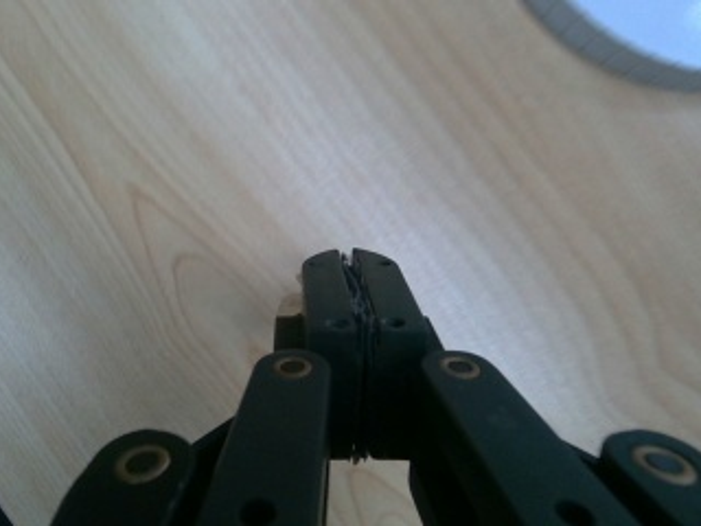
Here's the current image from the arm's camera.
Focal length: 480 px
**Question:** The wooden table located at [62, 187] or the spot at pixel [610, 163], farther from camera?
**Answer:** Between the wooden table located at [62, 187] and the spot at pixel [610, 163], the more distant from the lens is the spot at pixel [610, 163].

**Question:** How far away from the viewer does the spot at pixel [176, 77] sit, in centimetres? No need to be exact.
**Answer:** The spot at pixel [176, 77] sits 17 centimetres from the camera.

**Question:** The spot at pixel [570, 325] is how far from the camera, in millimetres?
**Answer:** From where the picture was taken, the spot at pixel [570, 325] is about 191 millimetres away.

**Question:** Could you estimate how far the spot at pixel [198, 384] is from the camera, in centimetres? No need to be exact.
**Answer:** From the viewpoint of this photo, the spot at pixel [198, 384] is 17 centimetres away.

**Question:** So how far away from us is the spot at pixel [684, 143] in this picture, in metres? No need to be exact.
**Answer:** From the lens, the spot at pixel [684, 143] is about 0.20 metres away.

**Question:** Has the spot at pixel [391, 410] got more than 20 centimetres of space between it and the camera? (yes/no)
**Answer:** no

